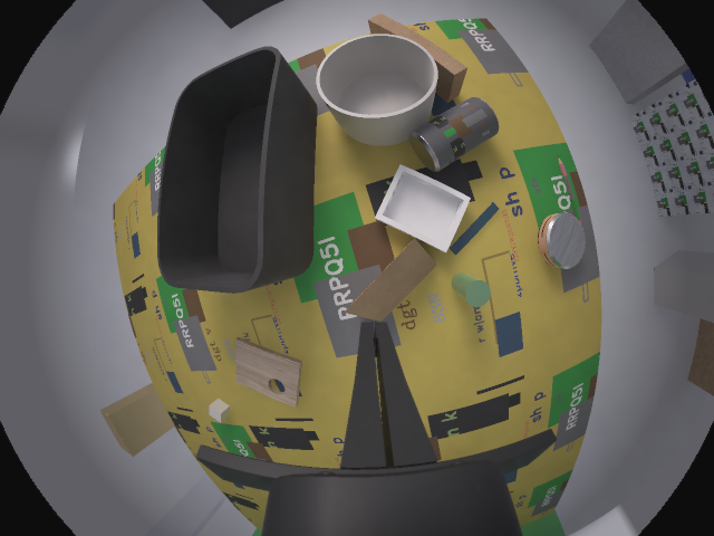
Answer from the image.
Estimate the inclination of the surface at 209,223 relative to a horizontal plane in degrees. 90°
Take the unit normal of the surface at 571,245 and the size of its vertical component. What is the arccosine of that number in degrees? 0°
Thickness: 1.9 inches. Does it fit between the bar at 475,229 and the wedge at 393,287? no
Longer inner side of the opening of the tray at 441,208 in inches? 3.6 inches
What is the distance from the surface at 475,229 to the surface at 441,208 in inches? 2.4 inches
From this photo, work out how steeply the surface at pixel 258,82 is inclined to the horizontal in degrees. 90°
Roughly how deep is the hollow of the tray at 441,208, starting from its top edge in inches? 0.8 inches
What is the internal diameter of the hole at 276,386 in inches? 1.4 inches
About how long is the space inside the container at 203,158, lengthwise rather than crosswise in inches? 12.5 inches
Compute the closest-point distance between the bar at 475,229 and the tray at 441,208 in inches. 0.2 inches
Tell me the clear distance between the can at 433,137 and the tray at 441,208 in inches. 0.5 inches
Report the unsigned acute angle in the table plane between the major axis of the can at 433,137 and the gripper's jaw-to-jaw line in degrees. 35°
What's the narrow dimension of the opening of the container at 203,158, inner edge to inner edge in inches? 7.4 inches
